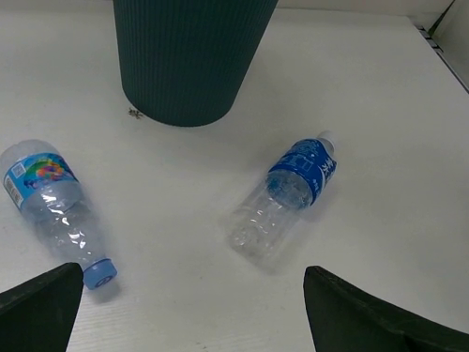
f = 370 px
- closer_to_gripper the blue-label bottle at (x=289, y=192) or the blue-cap bottle at (x=49, y=201): the blue-cap bottle
